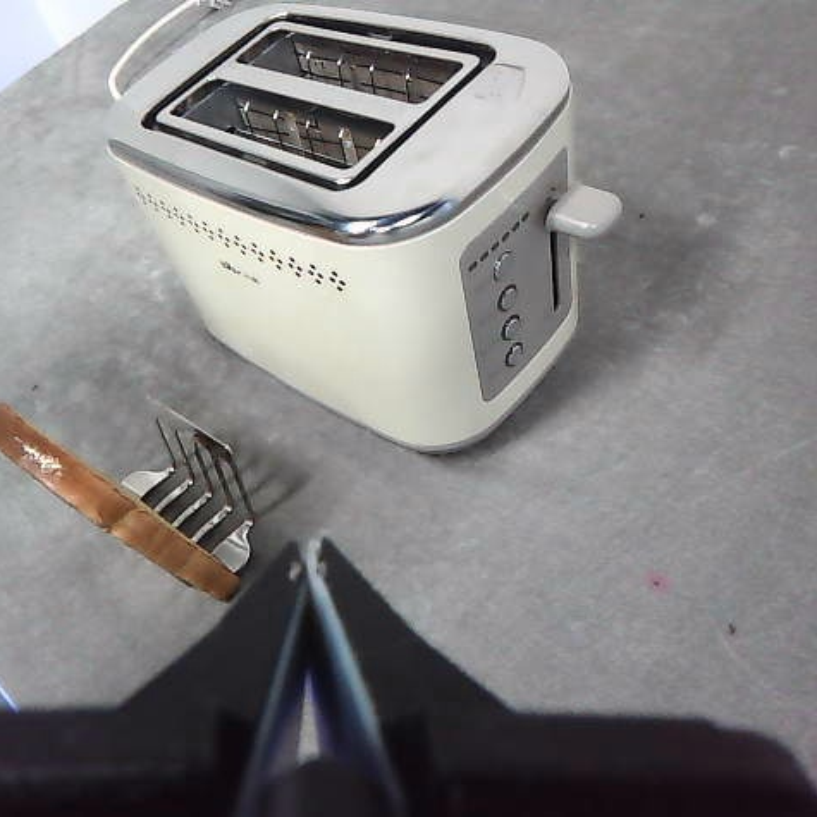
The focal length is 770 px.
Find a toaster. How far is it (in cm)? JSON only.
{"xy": [358, 190], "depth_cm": 33.6}
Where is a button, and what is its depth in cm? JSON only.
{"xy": [504, 262], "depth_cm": 36.3}
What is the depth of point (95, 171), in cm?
77.4
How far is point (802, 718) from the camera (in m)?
0.326
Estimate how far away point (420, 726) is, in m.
0.061
